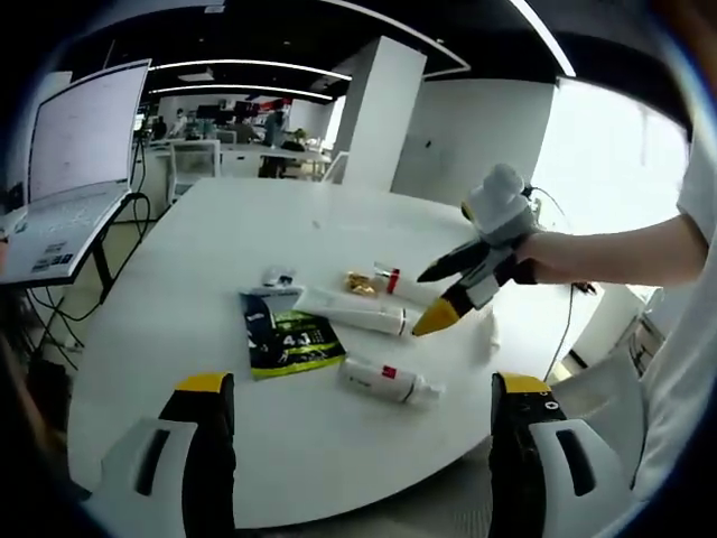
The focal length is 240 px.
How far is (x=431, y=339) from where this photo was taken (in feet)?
1.130

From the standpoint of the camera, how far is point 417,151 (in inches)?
132.95

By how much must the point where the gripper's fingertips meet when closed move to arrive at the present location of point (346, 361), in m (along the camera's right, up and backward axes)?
(-0.016, -0.050, -0.120)

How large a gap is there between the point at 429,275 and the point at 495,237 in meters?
0.131

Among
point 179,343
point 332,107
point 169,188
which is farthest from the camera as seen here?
point 332,107

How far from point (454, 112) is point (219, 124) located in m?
4.574

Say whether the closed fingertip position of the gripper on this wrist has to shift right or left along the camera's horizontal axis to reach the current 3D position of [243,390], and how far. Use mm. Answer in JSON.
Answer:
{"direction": "left", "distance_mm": 122}

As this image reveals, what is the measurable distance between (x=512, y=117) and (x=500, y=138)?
348 mm

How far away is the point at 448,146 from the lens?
2.891 metres

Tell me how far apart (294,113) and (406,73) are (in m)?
4.007

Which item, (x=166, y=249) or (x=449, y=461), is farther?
(x=166, y=249)

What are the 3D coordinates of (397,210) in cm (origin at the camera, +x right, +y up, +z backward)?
(14.5, 25.7, -100.4)

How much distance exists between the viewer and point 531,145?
6.190 ft

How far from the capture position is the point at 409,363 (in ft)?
0.960

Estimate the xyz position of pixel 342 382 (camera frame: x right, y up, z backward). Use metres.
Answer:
(-0.024, -0.128, -0.247)

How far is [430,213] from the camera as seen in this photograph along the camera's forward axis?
112.6cm

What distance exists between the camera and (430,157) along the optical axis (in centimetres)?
317.8

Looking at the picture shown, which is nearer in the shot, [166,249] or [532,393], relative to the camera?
[532,393]

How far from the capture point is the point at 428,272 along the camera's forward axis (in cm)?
33.8

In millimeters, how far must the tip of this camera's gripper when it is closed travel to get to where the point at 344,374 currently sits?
135

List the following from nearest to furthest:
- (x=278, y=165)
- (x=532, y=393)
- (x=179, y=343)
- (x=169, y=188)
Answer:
1. (x=532, y=393)
2. (x=179, y=343)
3. (x=169, y=188)
4. (x=278, y=165)

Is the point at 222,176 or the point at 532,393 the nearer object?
the point at 532,393

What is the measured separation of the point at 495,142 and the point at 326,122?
186.87 inches

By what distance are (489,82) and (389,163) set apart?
1.928 metres

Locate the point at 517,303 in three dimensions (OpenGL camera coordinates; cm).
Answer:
(39.7, -8.7, -51.9)

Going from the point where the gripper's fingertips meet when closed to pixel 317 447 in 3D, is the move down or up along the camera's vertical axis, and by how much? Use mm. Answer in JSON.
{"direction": "down", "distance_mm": 115}

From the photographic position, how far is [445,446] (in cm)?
19.1
